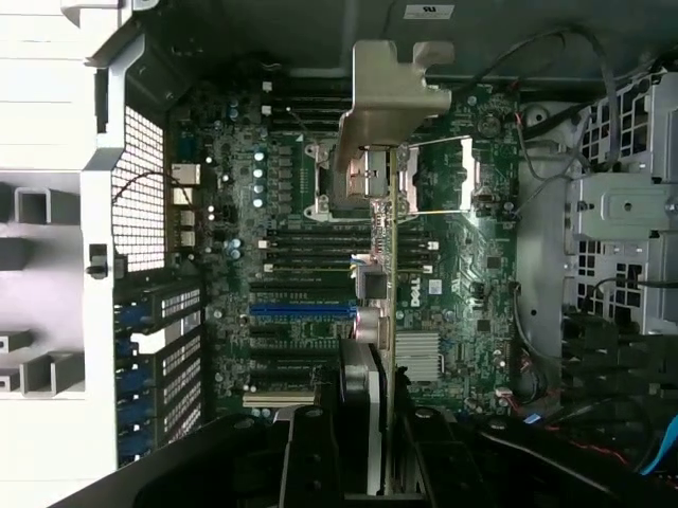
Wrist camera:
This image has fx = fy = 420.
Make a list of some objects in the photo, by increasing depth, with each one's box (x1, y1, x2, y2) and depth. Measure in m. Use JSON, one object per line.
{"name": "grey plastic holder", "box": [14, 187, 81, 225], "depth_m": 0.359}
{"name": "green computer motherboard", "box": [170, 86, 518, 416], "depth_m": 0.374}
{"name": "grey plastic holder", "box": [19, 351, 85, 397], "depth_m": 0.377}

